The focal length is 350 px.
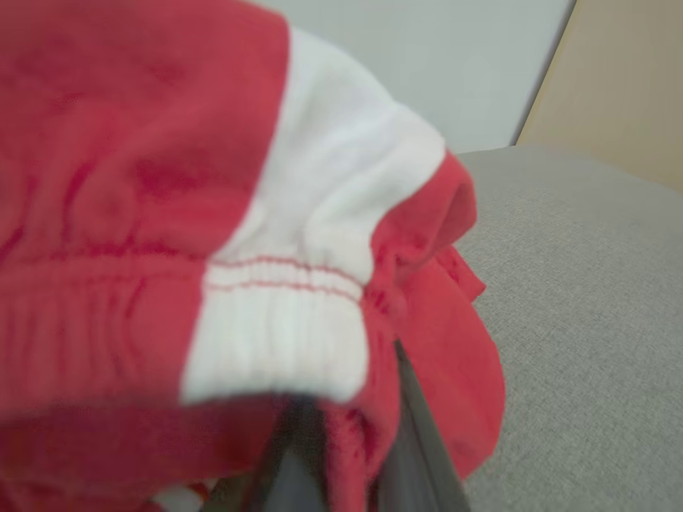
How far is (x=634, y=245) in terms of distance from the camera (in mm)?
305

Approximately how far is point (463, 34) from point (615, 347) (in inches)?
28.31

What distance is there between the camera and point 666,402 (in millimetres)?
154

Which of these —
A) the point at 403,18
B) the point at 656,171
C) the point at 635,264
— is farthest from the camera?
the point at 656,171

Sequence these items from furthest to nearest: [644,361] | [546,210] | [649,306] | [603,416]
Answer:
[546,210] > [649,306] > [644,361] > [603,416]

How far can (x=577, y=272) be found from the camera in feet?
0.810

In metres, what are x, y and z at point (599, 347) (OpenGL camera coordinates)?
(0.145, -0.051, -0.181)

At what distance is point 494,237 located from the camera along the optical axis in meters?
0.269

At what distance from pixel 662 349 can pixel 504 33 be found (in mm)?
815

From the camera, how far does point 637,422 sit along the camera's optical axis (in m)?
0.143

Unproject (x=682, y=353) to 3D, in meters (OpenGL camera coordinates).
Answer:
(0.209, -0.059, -0.189)

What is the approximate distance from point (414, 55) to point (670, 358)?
63.7 centimetres

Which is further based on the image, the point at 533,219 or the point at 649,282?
the point at 533,219

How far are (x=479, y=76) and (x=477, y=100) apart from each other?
0.057 meters

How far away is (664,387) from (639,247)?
0.641 feet

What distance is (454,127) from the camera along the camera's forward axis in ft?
2.721

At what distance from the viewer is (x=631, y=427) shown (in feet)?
0.459

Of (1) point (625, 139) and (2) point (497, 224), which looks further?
(1) point (625, 139)

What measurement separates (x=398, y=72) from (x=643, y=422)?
652mm

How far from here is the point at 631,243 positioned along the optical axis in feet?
1.012

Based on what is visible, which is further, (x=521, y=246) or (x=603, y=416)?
(x=521, y=246)

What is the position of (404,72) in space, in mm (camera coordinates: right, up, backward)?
(117, 340, -660)

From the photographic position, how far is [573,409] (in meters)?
0.144
